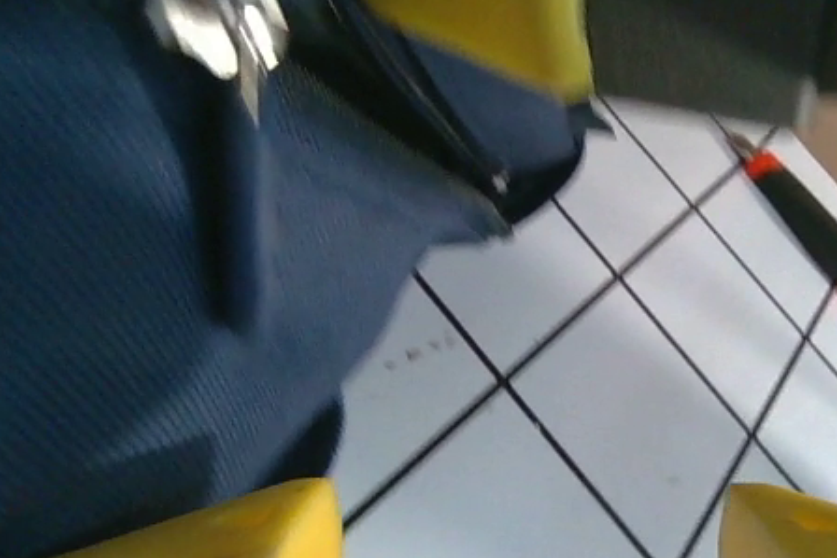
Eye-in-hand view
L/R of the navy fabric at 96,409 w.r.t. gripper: Left.
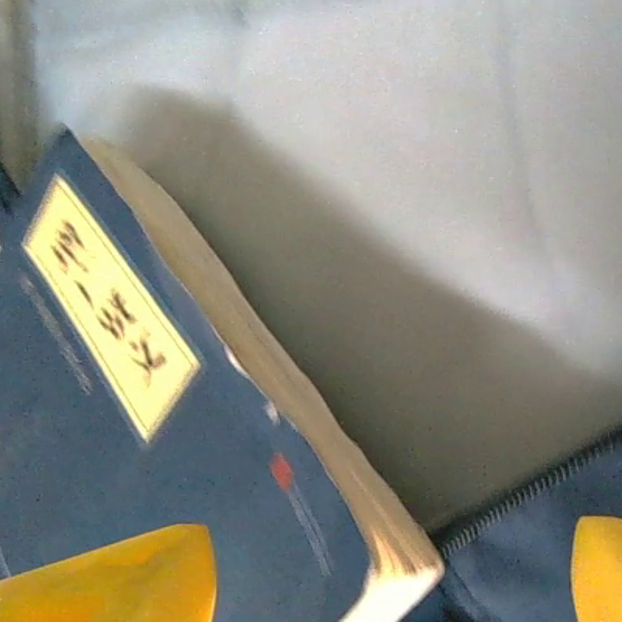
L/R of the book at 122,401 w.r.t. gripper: Left.
